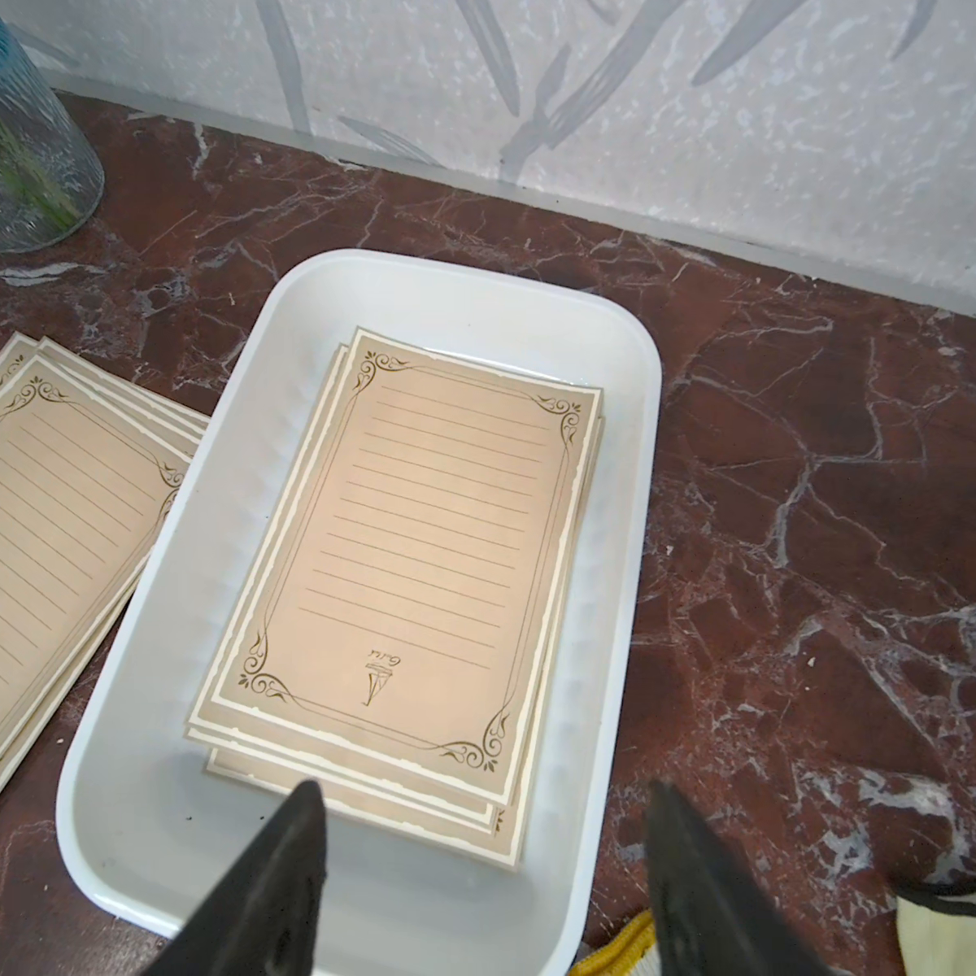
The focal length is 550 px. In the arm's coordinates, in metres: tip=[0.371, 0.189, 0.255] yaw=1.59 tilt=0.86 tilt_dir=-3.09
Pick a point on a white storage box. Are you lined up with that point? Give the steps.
White storage box: at (420, 909)
Spot straight below the gripper: (499, 758)
Gap right in the image ≈ -0.041 m
Gap up in the image ≈ -0.065 m
Image right, in the arm's axes = (cos(yaw), sin(yaw)) = (cos(1.59), sin(1.59)) = (-0.019, 1.000)
Image up, in the arm's axes = (-sin(yaw), cos(yaw)) = (-1.000, -0.019)
Move = gap right × image right + gap up × image up = -0.041 × (-0.019, 1.000) + (-0.065) × (-1.000, -0.019) = (0.066, -0.040) m
Goal = tip + move = (0.371, 0.189) + (0.066, -0.040) = (0.437, 0.149) m
Distance to move = √(0.066² + (-0.040)²) = 0.077 m
Lined up (within 0.02 m)? 0.077 ≥ 0.02, so no
